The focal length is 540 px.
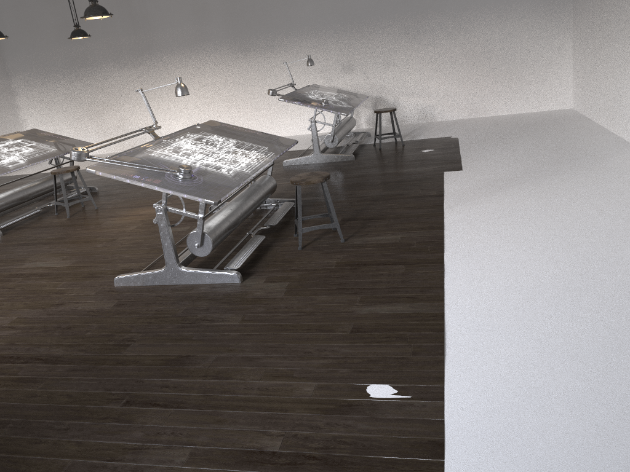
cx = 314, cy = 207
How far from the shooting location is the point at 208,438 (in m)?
2.21

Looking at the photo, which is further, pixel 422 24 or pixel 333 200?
pixel 422 24

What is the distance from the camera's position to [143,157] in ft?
13.0

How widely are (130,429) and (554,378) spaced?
181 centimetres

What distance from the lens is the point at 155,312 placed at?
3434 millimetres

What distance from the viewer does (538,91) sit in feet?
28.9

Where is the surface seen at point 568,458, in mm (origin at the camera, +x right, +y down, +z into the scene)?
(873, 863, 1874)

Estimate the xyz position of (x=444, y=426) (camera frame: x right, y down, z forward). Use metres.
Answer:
(0.50, 0.85, 2.11)

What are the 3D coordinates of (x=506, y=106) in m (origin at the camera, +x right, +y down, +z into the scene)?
(3.16, -1.67, 8.99)

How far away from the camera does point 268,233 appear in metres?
4.65

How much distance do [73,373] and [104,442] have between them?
2.28 feet

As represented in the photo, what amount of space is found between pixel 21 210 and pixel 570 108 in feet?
26.9

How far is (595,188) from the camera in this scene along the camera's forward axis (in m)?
4.67

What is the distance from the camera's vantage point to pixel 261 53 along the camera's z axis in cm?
961

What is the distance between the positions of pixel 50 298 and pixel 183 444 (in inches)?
86.3

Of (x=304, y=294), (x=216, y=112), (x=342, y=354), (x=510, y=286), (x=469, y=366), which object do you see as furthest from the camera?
(x=216, y=112)

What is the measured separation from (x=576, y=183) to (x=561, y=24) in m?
4.68

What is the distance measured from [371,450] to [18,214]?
19.7 ft

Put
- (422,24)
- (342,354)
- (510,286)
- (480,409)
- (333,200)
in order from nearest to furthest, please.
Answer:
1. (480,409)
2. (342,354)
3. (510,286)
4. (333,200)
5. (422,24)

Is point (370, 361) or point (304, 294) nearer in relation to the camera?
point (370, 361)

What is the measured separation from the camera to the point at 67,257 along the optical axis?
4.73 meters

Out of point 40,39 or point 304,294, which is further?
point 40,39

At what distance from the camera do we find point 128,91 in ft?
34.1
